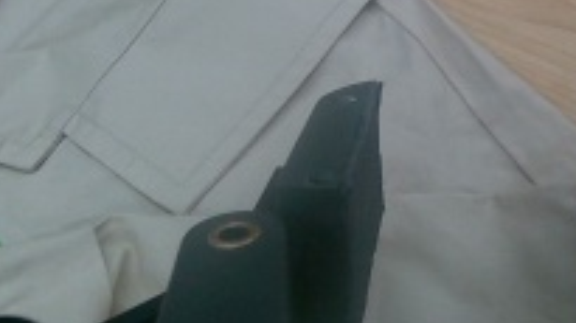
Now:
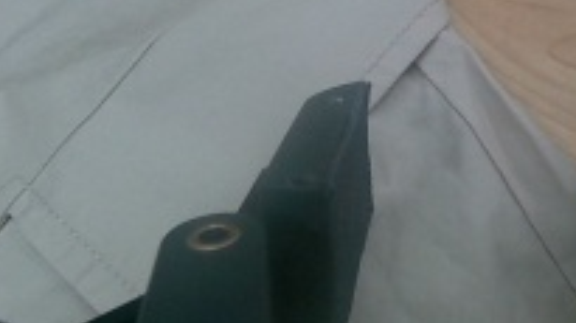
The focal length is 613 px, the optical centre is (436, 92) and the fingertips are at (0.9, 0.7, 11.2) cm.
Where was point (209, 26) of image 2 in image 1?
out of view
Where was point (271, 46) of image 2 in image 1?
out of view
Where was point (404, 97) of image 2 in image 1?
[365, 25]
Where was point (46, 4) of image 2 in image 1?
out of view
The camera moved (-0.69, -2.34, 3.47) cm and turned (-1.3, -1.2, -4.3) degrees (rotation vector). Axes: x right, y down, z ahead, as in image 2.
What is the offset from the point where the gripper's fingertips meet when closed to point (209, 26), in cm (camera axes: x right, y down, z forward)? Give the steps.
In image 1: out of view, so can't triangulate
Estimated depth ~ 13.0 cm
Right of the camera = (x - centre x) * depth / focal length = (209 - 436) * 13.0 / 613 = -4.8 cm
Down from the camera = (y - centre y) * depth / focal length = (26 - 92) * 13.0 / 613 = -1.4 cm
Offset = (right, down, depth) - fingertips = (-4.8, -1.4, 13.0) - (0.9, 0.7, 11.2) = (-5.7, -2.1, 1.8) cm
Between the fingers? no
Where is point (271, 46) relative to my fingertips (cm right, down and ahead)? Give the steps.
In image 1: out of view, so can't triangulate
Estimated depth ~ 12.8 cm
Right of the camera = (x - centre x) * depth / focal length = (271 - 436) * 12.8 / 613 = -3.4 cm
Down from the camera = (y - centre y) * depth / focal length = (46 - 92) * 12.8 / 613 = -1.0 cm
Offset = (right, down, depth) - fingertips = (-3.4, -1.0, 12.8) - (0.9, 0.7, 11.2) = (-4.3, -1.7, 1.6) cm
Between the fingers? no
